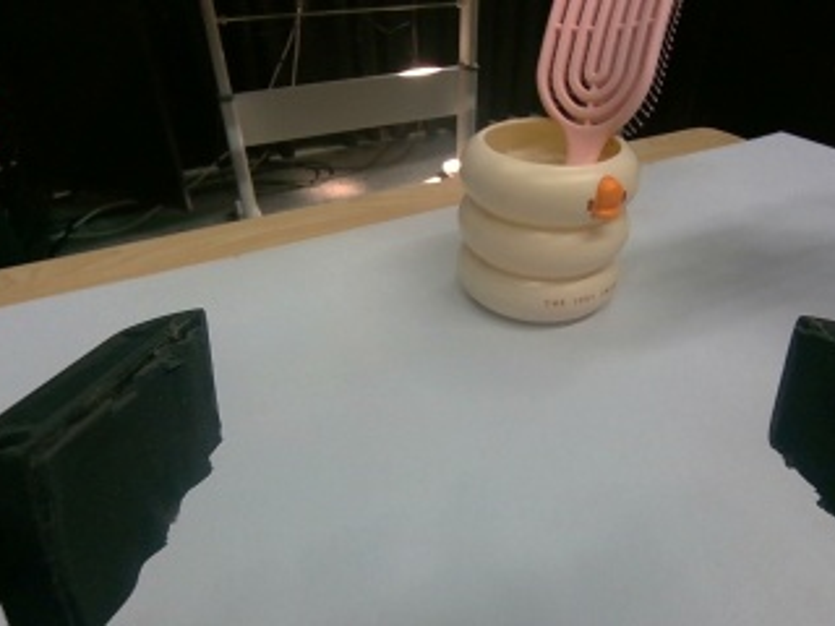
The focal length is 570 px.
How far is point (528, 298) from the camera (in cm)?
32.5
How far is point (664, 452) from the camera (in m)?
0.263
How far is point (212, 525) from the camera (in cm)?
23.1
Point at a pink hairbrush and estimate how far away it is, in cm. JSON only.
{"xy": [609, 35], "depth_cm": 30.0}
